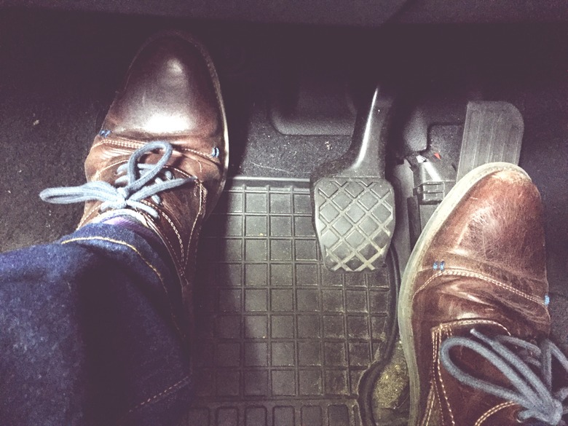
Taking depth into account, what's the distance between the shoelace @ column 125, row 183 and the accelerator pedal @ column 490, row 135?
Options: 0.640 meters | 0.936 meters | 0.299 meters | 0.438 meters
0.299 meters
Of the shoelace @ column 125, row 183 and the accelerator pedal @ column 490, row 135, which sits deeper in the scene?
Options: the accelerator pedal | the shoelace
the accelerator pedal
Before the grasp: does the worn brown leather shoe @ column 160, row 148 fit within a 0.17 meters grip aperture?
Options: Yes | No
Yes
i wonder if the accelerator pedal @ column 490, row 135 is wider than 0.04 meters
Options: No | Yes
Yes
